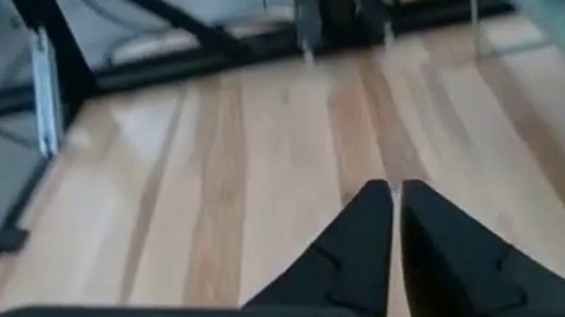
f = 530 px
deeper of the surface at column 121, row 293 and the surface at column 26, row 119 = The surface at column 26, row 119
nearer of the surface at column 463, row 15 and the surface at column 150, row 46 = The surface at column 463, row 15
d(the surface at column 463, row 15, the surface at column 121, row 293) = 518 millimeters
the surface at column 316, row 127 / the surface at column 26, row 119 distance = 405 millimeters
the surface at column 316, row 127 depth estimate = 565 millimeters
